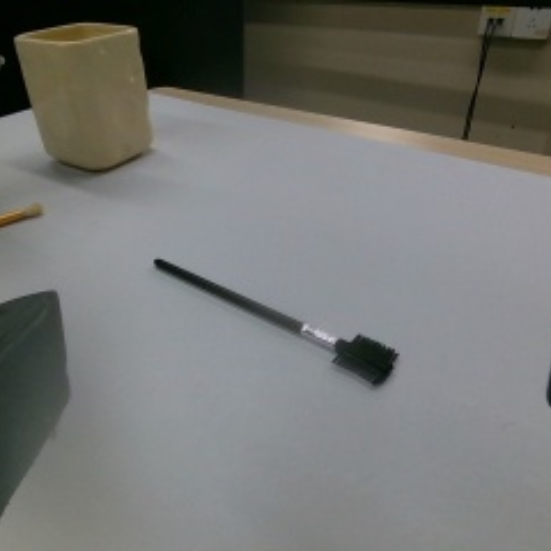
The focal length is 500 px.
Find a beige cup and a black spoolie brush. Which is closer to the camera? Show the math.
Beige cup: pixel (81, 60), depth ≈ 39.2 cm
Black spoolie brush: pixel (368, 359), depth ≈ 23.6 cm
Comparison: 23.6 < 39.2
Closer: black spoolie brush
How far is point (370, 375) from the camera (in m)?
0.23
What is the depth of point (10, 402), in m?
0.07
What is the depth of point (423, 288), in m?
0.29
